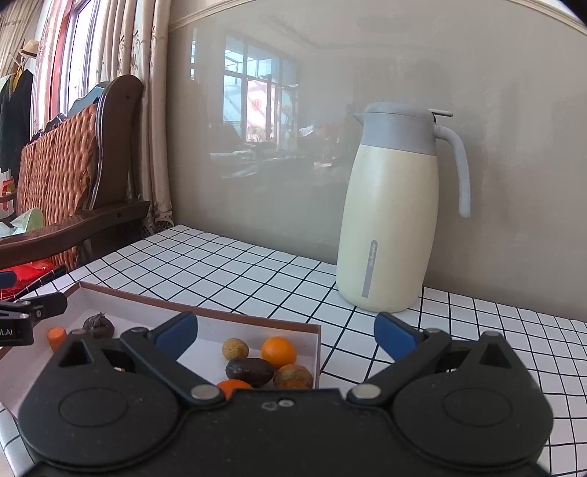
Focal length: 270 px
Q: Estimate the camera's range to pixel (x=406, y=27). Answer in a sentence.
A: Looking through the camera, pixel (x=406, y=27) is about 12.2 in away.
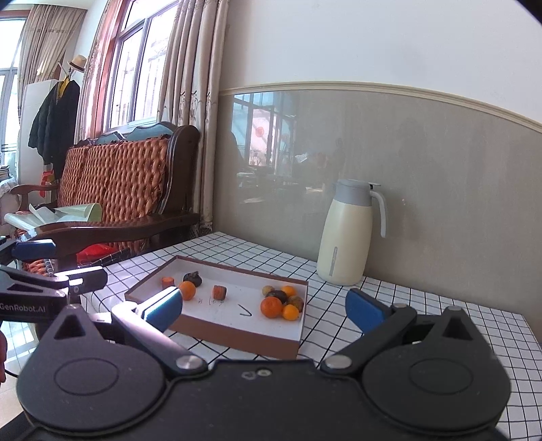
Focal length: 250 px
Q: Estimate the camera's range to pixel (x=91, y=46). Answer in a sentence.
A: Looking through the camera, pixel (x=91, y=46) is about 56.1 in away.
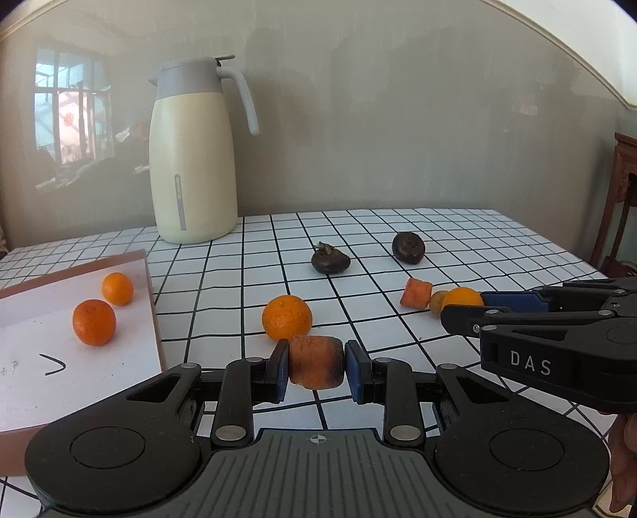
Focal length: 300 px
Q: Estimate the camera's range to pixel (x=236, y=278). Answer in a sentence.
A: Looking through the camera, pixel (x=236, y=278) is about 12.9 in away.
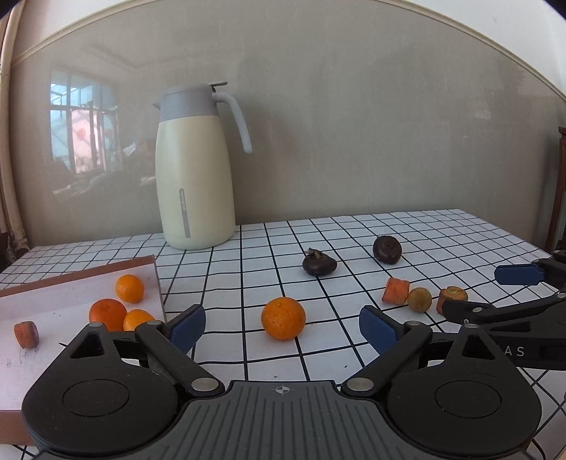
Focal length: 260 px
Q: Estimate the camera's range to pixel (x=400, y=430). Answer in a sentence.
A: Looking through the camera, pixel (x=400, y=430) is about 1.7 in away.
